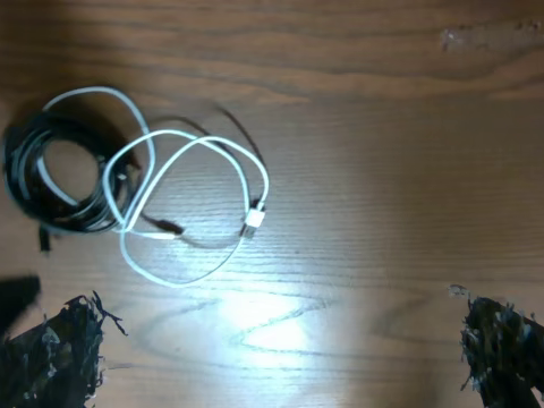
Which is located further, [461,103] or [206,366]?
[206,366]

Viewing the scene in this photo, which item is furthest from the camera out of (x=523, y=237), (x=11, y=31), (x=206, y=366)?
(x=206, y=366)

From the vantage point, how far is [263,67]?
0.28m

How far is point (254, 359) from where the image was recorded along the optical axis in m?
0.37

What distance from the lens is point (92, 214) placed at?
0.31 m

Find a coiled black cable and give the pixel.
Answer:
(57, 170)

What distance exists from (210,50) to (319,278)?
0.21 m

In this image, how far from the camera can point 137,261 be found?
33.4 cm

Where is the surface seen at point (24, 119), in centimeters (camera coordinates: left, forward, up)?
(20.1, 29.6, 6.8)

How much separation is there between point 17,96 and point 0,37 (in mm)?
43

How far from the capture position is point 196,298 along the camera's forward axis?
1.133 ft

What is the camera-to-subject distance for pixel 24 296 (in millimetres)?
213

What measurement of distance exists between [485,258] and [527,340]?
0.29 m

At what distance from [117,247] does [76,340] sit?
262mm

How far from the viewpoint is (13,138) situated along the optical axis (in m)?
0.29

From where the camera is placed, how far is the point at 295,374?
0.37 meters

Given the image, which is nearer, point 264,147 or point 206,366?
point 264,147

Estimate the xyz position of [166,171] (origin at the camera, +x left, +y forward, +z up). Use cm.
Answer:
(8.9, 30.8, 2.7)

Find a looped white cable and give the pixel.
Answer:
(197, 194)
